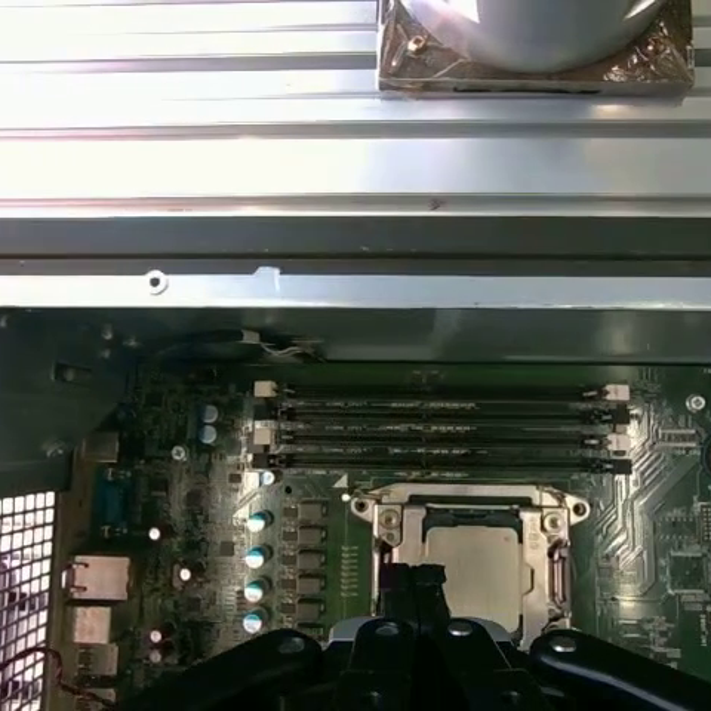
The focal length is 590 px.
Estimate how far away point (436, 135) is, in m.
0.30
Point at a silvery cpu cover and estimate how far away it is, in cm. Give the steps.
Location: (616, 48)
Endpoints: (381, 48), (692, 48)
Span in pixels = 692 - 381 = 311 px
Actual span ≈ 15.7 cm
Depth = focal length · actual span / span in pixels = 590 · 15.7 / 311 = 29.8 cm
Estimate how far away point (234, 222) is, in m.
0.12
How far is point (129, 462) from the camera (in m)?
0.26
